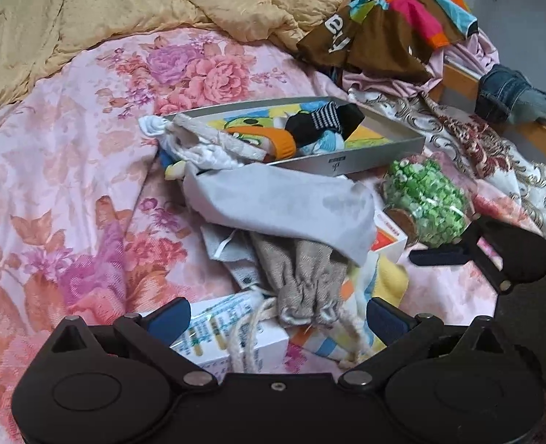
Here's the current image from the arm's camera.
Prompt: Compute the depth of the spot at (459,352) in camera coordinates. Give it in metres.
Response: 0.060m

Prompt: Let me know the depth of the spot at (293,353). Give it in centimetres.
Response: 18.8cm

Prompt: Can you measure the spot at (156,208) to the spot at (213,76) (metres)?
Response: 0.381m

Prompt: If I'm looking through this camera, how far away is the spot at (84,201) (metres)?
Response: 0.238m

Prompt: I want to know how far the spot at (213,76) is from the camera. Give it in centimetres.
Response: 51.6cm

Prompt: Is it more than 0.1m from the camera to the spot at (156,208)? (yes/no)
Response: Yes

